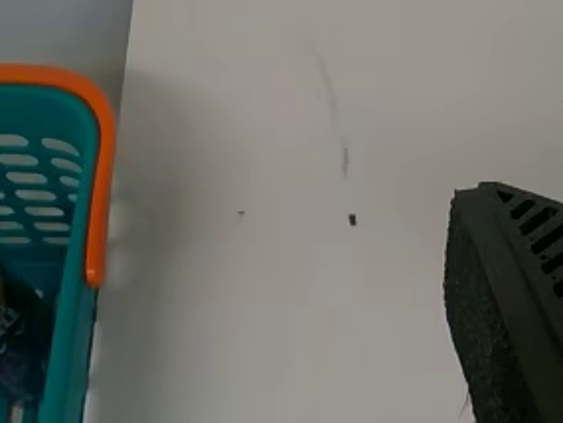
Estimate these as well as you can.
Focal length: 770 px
the point at [50, 91] depth: 39 cm.
nearer item, the point at [257, 360] vs the point at [40, 2]: The point at [257, 360].
the point at [212, 325] depth: 38 cm.
